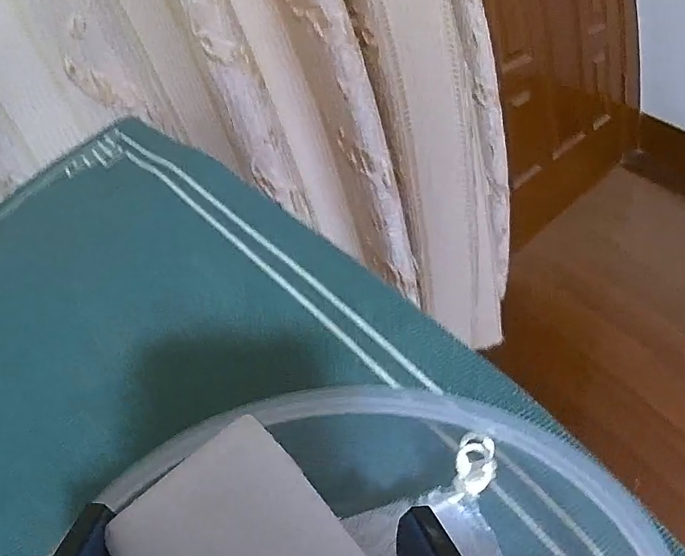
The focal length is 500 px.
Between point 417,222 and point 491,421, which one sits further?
point 417,222

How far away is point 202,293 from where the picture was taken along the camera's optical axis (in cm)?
27.1

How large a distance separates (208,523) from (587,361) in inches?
42.17

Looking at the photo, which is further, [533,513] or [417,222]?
[417,222]

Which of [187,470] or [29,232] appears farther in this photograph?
[29,232]

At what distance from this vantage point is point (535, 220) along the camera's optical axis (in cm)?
125.9

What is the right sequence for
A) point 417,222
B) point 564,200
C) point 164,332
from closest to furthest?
point 164,332
point 417,222
point 564,200

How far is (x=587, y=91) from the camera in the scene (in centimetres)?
119.3

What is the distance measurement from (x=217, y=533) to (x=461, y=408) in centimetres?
8.9

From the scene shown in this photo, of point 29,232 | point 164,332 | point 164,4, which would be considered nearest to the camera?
point 164,332

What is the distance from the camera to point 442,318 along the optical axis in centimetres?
84.5

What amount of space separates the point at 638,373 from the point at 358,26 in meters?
0.884

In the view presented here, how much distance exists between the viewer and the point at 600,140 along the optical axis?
1320 mm

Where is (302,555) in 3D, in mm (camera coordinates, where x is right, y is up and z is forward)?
(-6, -53, 84)

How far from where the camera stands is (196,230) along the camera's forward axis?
31.7 cm

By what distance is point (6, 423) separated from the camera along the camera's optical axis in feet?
0.761

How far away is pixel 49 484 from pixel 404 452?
176 millimetres

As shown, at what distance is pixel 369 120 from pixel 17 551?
56.2 cm

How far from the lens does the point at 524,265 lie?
1215 millimetres

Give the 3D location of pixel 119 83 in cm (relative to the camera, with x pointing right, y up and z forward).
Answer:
(-24.7, 24.2, 51.2)

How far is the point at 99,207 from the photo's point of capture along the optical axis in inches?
15.06

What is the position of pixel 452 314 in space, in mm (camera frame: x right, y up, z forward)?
(189, -57, 836)

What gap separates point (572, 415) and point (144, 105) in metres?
0.923
